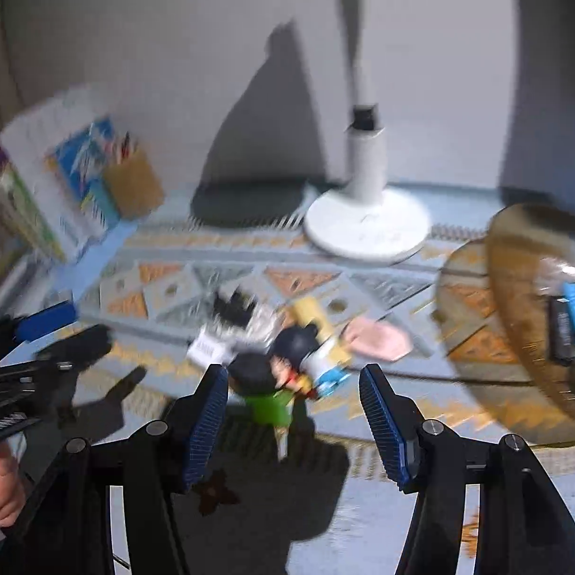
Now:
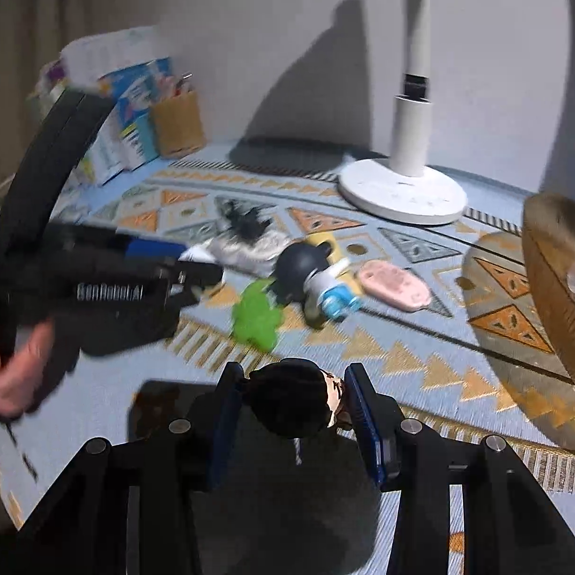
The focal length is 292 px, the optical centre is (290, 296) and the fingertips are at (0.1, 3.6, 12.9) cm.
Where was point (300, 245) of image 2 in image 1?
[292, 329]
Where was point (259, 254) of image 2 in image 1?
[254, 337]
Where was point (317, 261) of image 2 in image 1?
[309, 341]
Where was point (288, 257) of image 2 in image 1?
[282, 341]
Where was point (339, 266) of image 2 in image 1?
[328, 344]
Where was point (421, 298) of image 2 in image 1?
[402, 348]
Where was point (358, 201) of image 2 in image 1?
[328, 247]
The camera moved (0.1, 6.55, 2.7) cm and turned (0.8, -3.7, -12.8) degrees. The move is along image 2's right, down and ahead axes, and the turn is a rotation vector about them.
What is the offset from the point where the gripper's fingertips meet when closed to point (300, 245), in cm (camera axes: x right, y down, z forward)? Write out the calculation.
Match in image 1: (292, 329)
Lens distortion: small
Without the rotation = (292, 329) rotated by (-0.8, 3.7, 12.8) degrees = (303, 335)
Shift in y = 335 - 245 = 90 px
Pixels from centre = 335 - 296 = 39 px
Depth = (focal length * move down - pixels from centre * move ahead) / shift = (292 * 6.55 - 39 * 2.7) / 90 = (1912.6 - 105.3) / 90 = 1807.3 / 90 = 20.1 cm
Right of the camera = (x - centre x) * depth / focal length = (300 - 290) * 20.1 / 292 = 0.7 cm
Down from the camera = (y - centre y) * depth / focal length = (245 - 296) * 20.1 / 292 = -3.5 cm
From the fingertips = (right, down, depth) - fingertips = (0.7, -3.5, 20.1) - (0.1, 3.6, 12.9) = (0.6, -7.1, 7.2) cm
Between the fingers? no
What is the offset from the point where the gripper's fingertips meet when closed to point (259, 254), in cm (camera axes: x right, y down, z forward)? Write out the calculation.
Match in image 1: (254, 337)
Lens distortion: small
Without the rotation = (254, 337) rotated by (-0.8, 3.7, 12.8) degrees = (264, 334)
Shift in y = 334 - 254 = 80 px
Pixels from centre = 334 - 296 = 38 px
Depth = (focal length * move down - pixels from centre * move ahead) / shift = (292 * 6.55 - 38 * 2.7) / 80 = (1912.6 - 102.6) / 80 = 1810 / 80 = 22.6 cm
Right of the camera = (x - centre x) * depth / focal length = (259 - 290) * 22.6 / 292 = -2.4 cm
Down from the camera = (y - centre y) * depth / focal length = (254 - 296) * 22.6 / 292 = -3.3 cm
From the fingertips = (right, down, depth) - fingertips = (-2.4, -3.3, 22.6) - (0.1, 3.6, 12.9) = (-2.5, -6.9, 9.7) cm
Between the fingers? no
